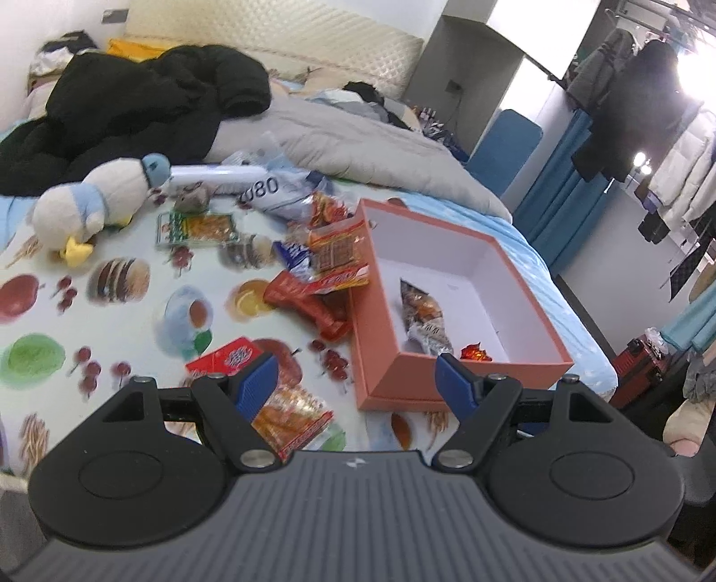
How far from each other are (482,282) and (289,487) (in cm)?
69.0

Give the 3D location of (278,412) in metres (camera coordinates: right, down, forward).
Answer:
(-0.089, 0.150, 0.353)

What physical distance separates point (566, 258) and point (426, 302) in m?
2.206

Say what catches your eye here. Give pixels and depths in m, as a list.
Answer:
- bed [134,314]: 0.376 m
- pink box [407,380]: 0.363 m

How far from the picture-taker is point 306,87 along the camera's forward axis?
1.550 meters

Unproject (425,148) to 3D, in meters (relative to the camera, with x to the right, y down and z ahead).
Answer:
(0.262, -0.504, 1.193)

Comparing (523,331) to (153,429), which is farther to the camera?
(523,331)

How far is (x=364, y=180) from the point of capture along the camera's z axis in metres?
0.891

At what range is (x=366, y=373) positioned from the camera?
0.398 metres

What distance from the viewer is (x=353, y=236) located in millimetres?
516

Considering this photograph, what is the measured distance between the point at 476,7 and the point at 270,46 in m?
1.211

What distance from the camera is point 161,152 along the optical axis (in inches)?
22.95

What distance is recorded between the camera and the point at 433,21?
1674 millimetres

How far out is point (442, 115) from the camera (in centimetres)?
211.8

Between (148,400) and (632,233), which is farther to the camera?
(632,233)

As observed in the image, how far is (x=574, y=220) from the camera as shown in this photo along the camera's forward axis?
203.3 centimetres

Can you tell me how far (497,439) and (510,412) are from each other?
0.041ft

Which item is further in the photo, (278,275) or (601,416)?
(278,275)
